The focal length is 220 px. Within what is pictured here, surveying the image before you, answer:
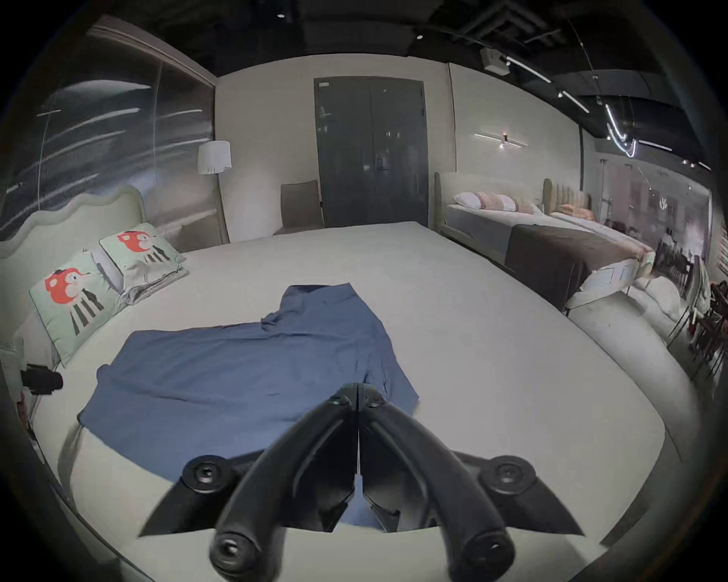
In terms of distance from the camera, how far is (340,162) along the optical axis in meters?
2.368

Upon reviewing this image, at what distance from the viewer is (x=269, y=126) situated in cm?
198.0

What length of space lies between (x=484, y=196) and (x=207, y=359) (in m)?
2.942

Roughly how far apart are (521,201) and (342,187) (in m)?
2.493

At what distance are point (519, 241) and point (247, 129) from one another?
3201 mm

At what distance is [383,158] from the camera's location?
2.403 meters

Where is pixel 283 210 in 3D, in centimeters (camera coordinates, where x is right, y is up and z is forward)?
(-75.6, 76.2, 183.6)

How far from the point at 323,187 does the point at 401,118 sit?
4.556 ft

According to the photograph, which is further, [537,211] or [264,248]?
[537,211]

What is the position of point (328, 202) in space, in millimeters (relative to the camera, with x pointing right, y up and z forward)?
(-461, 1153, 2579)

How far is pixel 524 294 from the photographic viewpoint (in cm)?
45.4

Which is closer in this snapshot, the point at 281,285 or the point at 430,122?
the point at 281,285

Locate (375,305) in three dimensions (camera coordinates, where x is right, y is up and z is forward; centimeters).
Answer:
(2.3, -2.9, 44.7)

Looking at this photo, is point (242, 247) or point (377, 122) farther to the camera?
point (377, 122)

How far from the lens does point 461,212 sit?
219.6 cm

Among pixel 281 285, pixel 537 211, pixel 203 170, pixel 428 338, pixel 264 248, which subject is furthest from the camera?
pixel 537 211

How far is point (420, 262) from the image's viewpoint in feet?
2.180

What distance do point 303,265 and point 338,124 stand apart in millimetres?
2454

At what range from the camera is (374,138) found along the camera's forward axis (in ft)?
7.429

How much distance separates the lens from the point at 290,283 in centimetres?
56.9

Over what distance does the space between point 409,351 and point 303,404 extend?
177 mm

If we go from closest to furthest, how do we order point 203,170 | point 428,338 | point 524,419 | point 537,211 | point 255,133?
1. point 524,419
2. point 428,338
3. point 203,170
4. point 255,133
5. point 537,211

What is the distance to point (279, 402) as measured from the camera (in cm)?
23.9
